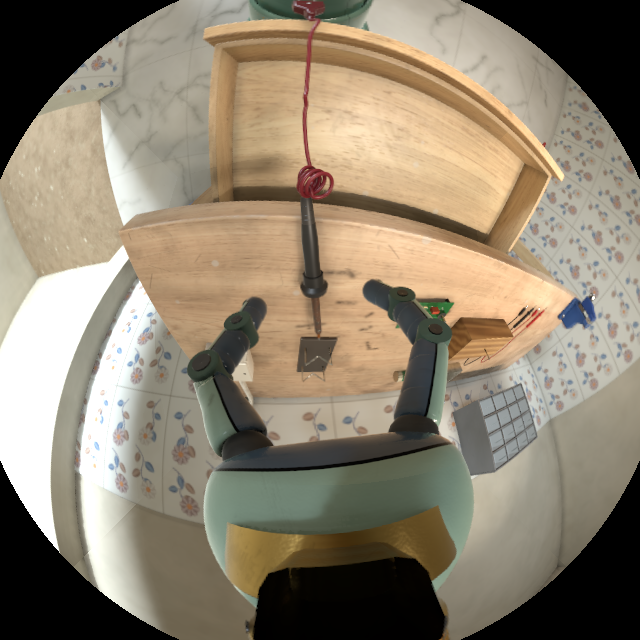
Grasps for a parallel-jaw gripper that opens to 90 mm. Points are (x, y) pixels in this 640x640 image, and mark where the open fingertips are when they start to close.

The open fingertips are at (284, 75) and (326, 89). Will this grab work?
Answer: Yes

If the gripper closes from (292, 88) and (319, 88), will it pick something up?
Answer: Yes

